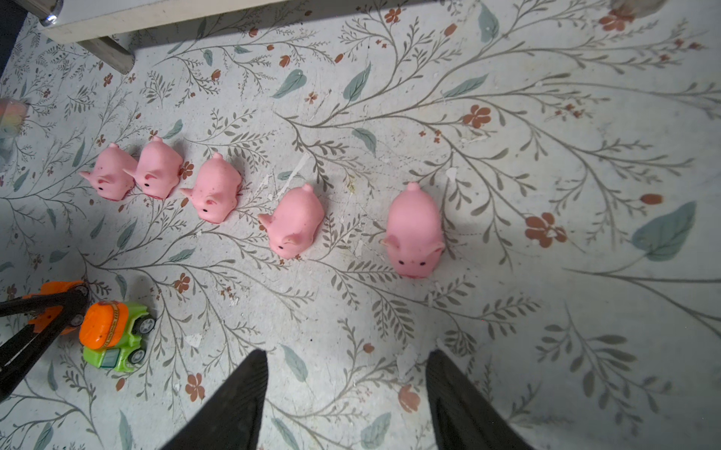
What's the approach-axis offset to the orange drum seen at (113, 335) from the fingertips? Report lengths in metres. 0.069 metres
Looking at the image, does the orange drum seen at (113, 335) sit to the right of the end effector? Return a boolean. false
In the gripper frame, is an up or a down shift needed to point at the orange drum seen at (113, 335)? down
